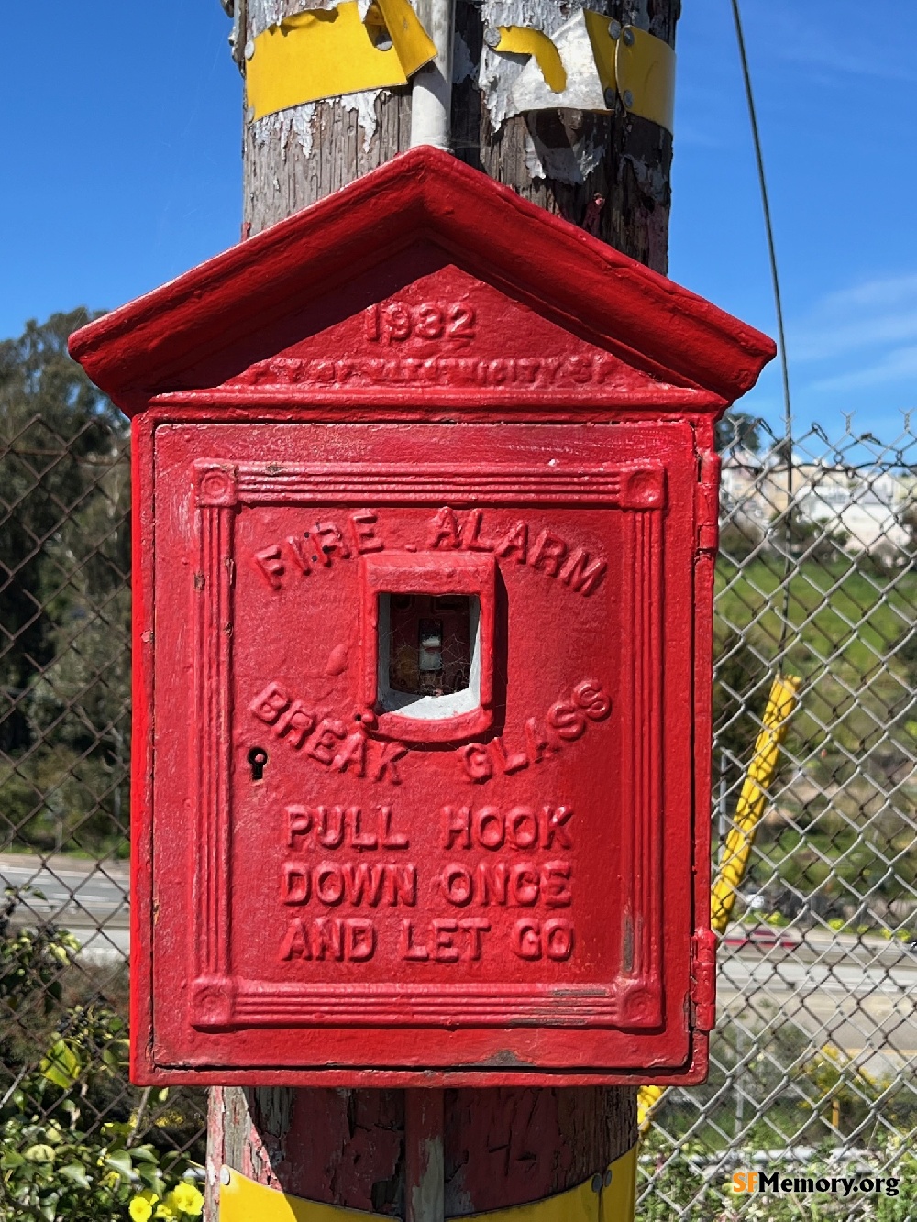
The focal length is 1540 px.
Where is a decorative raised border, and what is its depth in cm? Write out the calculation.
Location: (636, 729)
Opposite edges: (416, 469), (440, 1022)
Span in the image = √((440 − 416)² + (1022 − 469)²) = 554 px
Real span ≈ 26.4 cm
Distance = focal length × real span / span in the image = 1540 × 26.4 / 554 = 73.4 cm
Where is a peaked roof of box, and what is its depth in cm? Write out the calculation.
Location: (388, 235)
Opposite edges: (75, 333), (759, 333)
Span in the image = 759 − 75 = 684 px
Real span ≈ 32.0 cm
Distance = focal length × real span / span in the image = 1540 × 32.0 / 684 = 72.0 cm
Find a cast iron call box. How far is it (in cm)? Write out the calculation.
Location: (424, 648)
Opposite edges: (424, 149), (424, 1081)
Span in the image = 1081 − 149 = 932 px
Real span ≈ 44.5 cm
Distance = focal length × real span / span in the image = 1540 × 44.5 / 932 = 73.5 cm
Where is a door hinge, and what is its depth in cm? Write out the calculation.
Location: (703, 980)
Opposite edges: (703, 929), (703, 1030)
Span in the image = 1030 − 929 = 101 px
Real span ≈ 4.9 cm
Distance = focal length × real span / span in the image = 1540 × 4.9 / 101 = 74.7 cm
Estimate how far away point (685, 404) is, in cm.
73.8
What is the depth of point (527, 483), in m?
0.731
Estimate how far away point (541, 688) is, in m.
0.737
